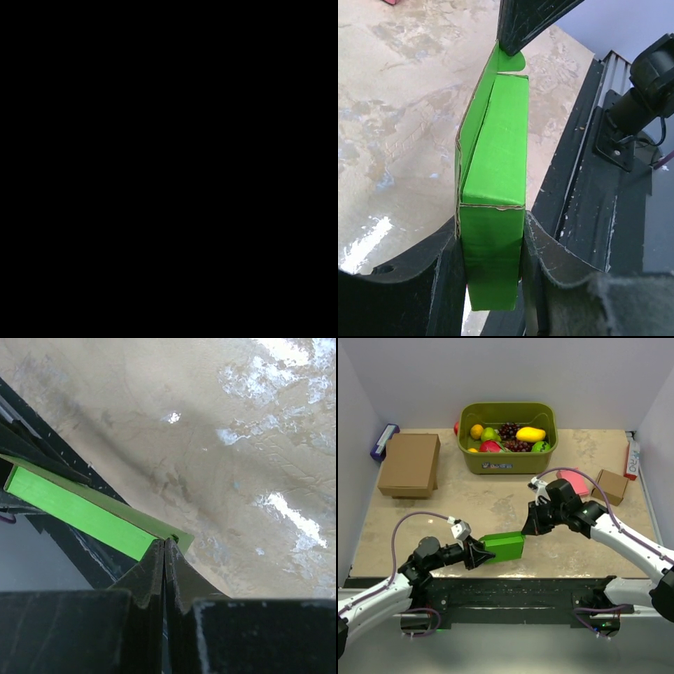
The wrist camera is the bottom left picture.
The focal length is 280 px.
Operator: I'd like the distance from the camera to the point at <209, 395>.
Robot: 0.270m
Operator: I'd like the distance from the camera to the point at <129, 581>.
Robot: 0.085m
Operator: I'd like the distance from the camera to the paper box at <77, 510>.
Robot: 0.176m
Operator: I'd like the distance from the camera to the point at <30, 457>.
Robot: 0.210m
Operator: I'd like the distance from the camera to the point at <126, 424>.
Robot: 0.331m
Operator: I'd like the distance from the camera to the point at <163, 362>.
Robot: 0.290m
